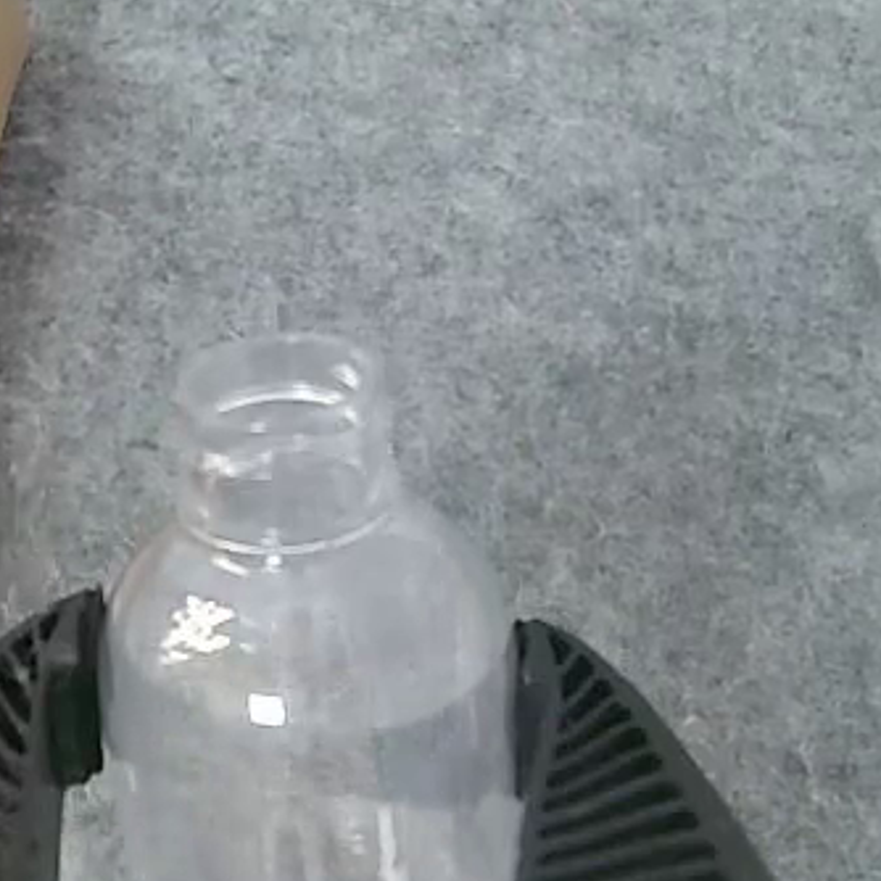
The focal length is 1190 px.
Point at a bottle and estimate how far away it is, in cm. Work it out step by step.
Location: (309, 679)
Edges: (106, 710), (507, 710)
Apparent size = 507 - 106 = 401 px
True size ≈ 4.5 cm
Depth = focal length × true size / apparent size = 1190 × 4.5 / 401 = 13.4 cm
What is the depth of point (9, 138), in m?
0.304
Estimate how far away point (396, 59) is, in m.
0.319
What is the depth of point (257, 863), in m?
0.136
